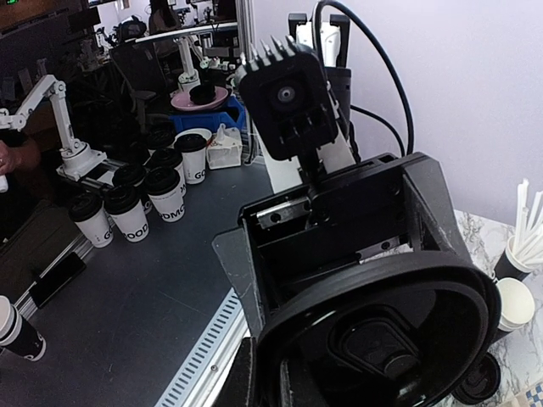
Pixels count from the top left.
Need depth of the point at (x=329, y=113) from the camera. Report lengths in metres. -> 0.128 meters
Tell me the distance from the viewpoint to the point at (x=387, y=81). Report lengths in metres. -> 0.608 meters
Checking: how far is the point at (x=65, y=377) from my camera right now, in metres? -> 0.384 meters
Given 0.086 meters, is the point at (x=268, y=214) nearer the camera than that? Yes or no? -> no
How distant is the point at (x=198, y=348) from the point at (x=43, y=372), in metres? -> 0.329 meters
Distance between the point at (x=387, y=81) and the point at (x=65, y=377) please
Report lengths in metres. -> 0.919 meters
What's the depth of the point at (x=43, y=372) in this frame, in metres? -> 0.383 meters
